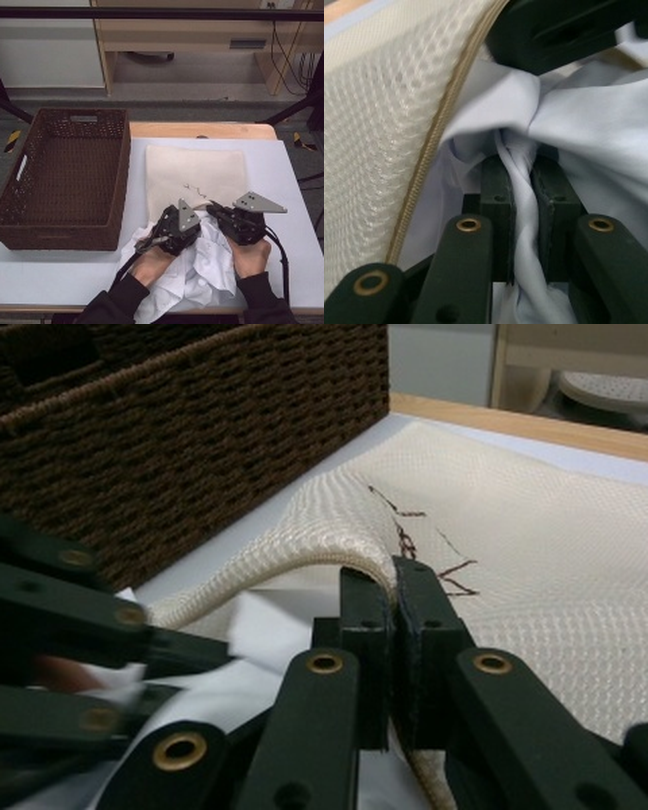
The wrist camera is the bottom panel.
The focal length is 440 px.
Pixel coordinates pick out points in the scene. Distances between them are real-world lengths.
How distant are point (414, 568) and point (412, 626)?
0.03 m

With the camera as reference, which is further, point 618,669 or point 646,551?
point 646,551

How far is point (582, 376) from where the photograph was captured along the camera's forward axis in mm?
1610

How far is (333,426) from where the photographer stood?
0.38 metres

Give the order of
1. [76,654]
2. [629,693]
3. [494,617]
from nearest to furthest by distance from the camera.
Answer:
[76,654], [629,693], [494,617]

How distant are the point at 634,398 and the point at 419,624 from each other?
6.000 ft

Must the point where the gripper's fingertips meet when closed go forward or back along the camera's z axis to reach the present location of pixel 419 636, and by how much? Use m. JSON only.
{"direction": "back", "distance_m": 0.035}

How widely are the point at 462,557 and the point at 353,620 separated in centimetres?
20.3

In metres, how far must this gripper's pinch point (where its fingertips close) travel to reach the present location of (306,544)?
0.02

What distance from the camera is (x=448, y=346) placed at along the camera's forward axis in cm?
136.6

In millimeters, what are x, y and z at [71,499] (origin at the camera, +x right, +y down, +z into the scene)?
(-136, -37, 243)

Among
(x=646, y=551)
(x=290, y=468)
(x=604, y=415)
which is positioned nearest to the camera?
(x=646, y=551)

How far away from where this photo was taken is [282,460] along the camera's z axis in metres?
0.35

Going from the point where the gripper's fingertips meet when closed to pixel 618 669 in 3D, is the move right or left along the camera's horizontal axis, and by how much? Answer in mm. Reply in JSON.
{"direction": "right", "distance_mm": 113}

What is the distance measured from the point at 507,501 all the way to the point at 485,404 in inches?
49.12

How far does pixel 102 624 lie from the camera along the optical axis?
0.11 m

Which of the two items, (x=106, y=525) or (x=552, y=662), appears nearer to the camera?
(x=552, y=662)

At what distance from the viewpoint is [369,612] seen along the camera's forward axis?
8.5 centimetres

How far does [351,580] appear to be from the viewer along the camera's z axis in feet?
0.32

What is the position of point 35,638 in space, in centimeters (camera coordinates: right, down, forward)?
(-7.2, 1.8, 11.2)

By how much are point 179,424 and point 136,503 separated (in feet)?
0.18

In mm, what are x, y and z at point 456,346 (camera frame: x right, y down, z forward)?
(415, -685, 1346)

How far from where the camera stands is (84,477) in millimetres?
244

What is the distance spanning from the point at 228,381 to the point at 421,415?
22.4cm

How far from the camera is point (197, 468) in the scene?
0.29 meters

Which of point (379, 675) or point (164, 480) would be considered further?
point (164, 480)

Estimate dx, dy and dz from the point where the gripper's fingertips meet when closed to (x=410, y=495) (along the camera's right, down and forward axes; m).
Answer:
(0.049, -0.061, 0.208)
